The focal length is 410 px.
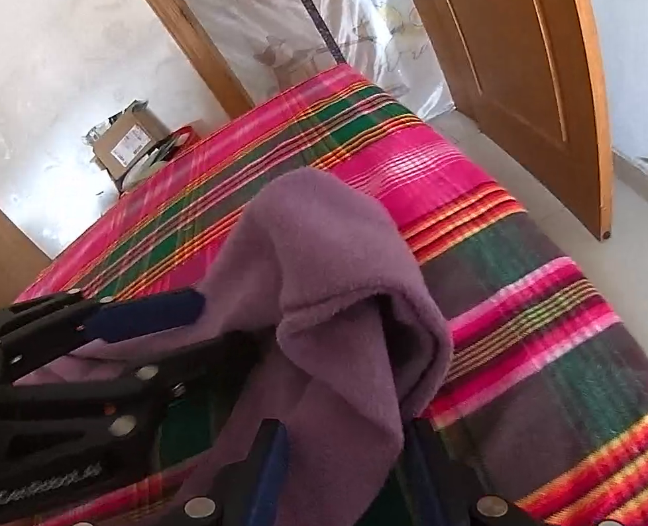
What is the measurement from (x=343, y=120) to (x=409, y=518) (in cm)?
31.9

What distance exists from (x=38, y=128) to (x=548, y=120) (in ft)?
5.287

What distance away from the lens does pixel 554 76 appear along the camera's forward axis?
0.761 m

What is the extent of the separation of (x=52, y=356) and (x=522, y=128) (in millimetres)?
1283

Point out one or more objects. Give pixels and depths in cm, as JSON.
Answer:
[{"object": "soft purple cloth", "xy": [342, 282], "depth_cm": 11.7}]

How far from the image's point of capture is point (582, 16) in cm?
54.0

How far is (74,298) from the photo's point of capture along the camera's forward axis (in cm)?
18.7

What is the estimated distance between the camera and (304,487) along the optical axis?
0.365 ft

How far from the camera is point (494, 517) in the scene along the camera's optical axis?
0.066 m

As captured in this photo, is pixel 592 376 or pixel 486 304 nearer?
pixel 592 376

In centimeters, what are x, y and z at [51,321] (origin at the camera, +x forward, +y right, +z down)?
(15.5, -12.6, 2.2)

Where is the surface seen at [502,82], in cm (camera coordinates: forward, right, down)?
(107.2, 52.8, -57.3)

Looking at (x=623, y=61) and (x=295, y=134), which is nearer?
(x=295, y=134)

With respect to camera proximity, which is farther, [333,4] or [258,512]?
[333,4]

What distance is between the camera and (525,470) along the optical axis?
0.338 ft

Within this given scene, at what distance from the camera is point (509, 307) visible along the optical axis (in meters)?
0.147

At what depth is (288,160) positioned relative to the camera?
0.341 meters

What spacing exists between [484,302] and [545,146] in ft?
3.551
